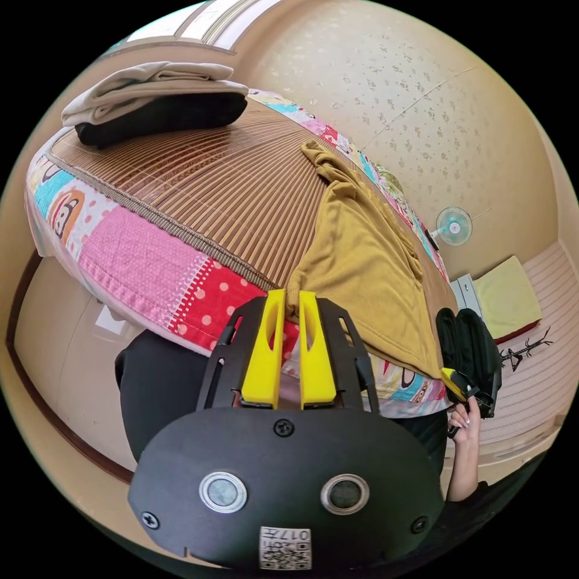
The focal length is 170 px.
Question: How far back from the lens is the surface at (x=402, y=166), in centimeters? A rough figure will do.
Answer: The camera is 115 cm from the surface at (x=402, y=166).

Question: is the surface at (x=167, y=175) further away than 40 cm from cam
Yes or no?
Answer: no

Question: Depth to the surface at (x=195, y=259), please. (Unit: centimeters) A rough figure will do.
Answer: Looks like 14 cm.

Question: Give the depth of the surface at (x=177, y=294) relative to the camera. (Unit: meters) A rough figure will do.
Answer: Depth: 0.13 m.

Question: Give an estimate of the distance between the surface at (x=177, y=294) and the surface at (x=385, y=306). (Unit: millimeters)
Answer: Just about 304 mm.

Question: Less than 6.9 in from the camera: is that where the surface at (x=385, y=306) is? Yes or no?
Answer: no

